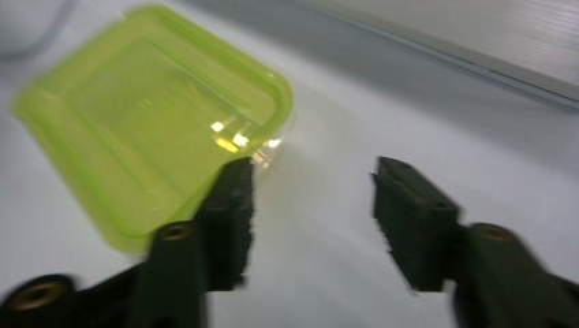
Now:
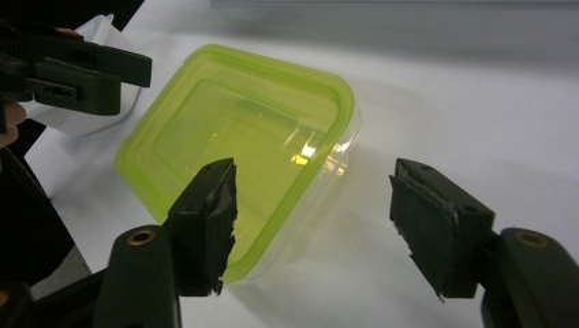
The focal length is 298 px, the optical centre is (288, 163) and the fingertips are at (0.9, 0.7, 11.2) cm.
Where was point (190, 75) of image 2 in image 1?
[129, 31]
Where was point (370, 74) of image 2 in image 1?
[310, 81]
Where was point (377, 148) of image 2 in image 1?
[303, 150]
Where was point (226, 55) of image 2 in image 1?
[175, 23]
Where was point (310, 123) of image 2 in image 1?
[247, 114]
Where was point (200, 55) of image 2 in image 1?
[145, 13]
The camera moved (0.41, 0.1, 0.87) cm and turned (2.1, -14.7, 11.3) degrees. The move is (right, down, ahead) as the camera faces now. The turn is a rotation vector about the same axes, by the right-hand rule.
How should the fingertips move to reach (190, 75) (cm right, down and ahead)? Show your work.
Same point in image 1: (129, 31)
Lens distortion: small, but there's too little parallax to triangulate reliably
Depth: about 21.8 cm
Right of the camera = (x - centre x) * depth / focal length = (190 - 288) * 21.8 / 298 = -7.2 cm
Down from the camera = (y - centre y) * depth / focal length = (75 - 163) * 21.8 / 298 = -6.4 cm
From the fingertips = (right, down, depth) - fingertips = (-7.2, -6.4, 21.8) - (0.9, 0.7, 11.2) = (-8.1, -7.1, 10.6) cm
Between the fingers? no
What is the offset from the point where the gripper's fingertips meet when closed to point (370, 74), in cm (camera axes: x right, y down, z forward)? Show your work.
Same point in image 1: (310, 81)
Lens distortion: small
Without the rotation = (310, 81) rotated by (-2.1, 14.7, -11.3) degrees = (372, 79)
Disparity in y = 79 - 74 = 5 px, too small to triangulate
Depth: about 19.6 cm
Right of the camera = (x - centre x) * depth / focal length = (370 - 288) * 19.6 / 298 = 5.4 cm
Down from the camera = (y - centre y) * depth / focal length = (74 - 163) * 19.6 / 298 = -5.9 cm
From the fingertips = (right, down, depth) - fingertips = (5.4, -5.9, 19.6) - (0.9, 0.7, 11.2) = (4.5, -6.6, 8.4) cm
Between the fingers? no
